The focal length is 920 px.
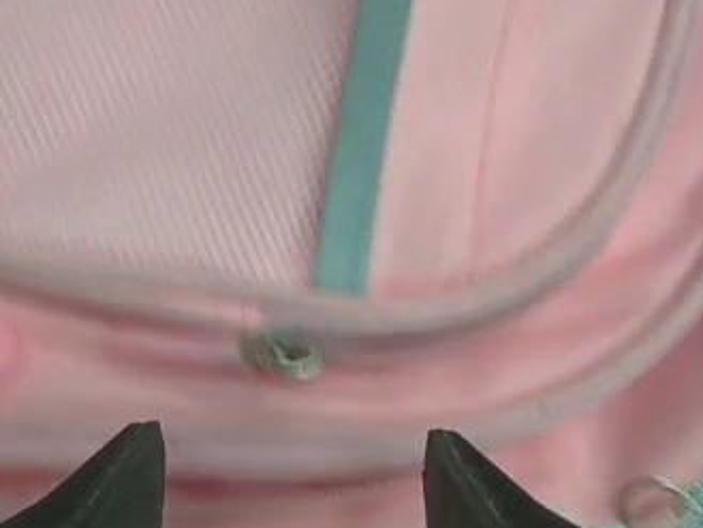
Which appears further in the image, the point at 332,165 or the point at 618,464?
the point at 618,464

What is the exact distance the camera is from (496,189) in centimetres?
16.9

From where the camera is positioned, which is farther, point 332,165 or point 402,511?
point 402,511

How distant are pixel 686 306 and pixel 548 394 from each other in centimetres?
3.3

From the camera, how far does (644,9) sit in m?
0.174

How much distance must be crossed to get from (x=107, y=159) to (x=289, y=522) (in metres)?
0.084

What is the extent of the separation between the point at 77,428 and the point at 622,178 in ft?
0.382

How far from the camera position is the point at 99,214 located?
0.170 metres

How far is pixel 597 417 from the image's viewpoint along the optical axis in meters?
0.196

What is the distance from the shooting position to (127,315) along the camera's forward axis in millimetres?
175

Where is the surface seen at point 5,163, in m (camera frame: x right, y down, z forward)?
(-0.066, -0.019, 0.174)

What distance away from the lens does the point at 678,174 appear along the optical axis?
187 mm

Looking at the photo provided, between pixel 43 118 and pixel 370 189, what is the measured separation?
0.065 meters

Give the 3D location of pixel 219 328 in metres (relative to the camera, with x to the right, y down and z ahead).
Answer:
(-0.025, 0.012, 0.170)

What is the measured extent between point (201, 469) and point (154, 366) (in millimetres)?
24

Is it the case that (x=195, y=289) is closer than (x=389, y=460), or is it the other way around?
(x=195, y=289)

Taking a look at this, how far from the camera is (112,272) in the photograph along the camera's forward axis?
0.555ft

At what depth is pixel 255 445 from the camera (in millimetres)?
185

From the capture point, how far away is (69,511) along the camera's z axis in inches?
3.99

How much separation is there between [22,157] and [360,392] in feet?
0.262

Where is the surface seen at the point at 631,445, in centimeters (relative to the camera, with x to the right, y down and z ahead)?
(5.8, 3.8, 19.3)
